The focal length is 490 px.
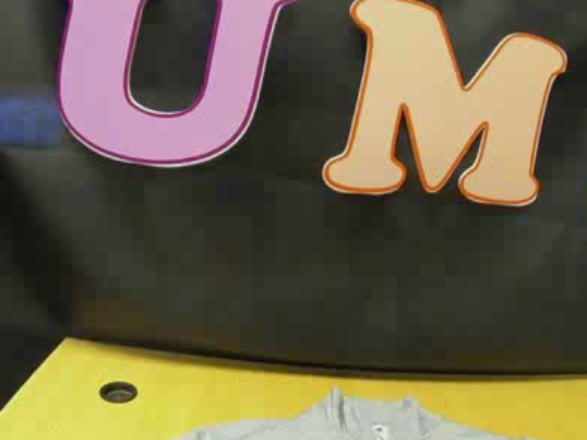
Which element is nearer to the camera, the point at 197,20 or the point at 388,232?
the point at 197,20

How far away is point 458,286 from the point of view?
2.147 feet

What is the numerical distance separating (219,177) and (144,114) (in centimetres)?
13.4

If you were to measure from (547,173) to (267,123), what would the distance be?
39.5 cm

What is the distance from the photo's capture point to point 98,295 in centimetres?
65.2

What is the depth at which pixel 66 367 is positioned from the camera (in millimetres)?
595

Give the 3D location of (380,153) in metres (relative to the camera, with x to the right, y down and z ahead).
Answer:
(0.108, -0.096, 0.595)

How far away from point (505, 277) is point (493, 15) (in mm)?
428

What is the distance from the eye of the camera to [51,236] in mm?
621

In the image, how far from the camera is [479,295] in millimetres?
659

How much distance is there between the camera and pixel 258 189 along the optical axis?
1.993ft

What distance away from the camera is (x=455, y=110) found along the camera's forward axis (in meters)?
0.58

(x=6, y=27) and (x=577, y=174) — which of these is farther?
(x=577, y=174)

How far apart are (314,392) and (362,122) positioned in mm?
412

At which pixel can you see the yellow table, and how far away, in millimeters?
(60, 430), 463 millimeters

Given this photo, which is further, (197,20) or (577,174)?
(577,174)

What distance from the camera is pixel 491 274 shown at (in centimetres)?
65.1

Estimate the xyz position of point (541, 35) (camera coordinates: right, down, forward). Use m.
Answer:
(0.330, -0.306, 0.564)
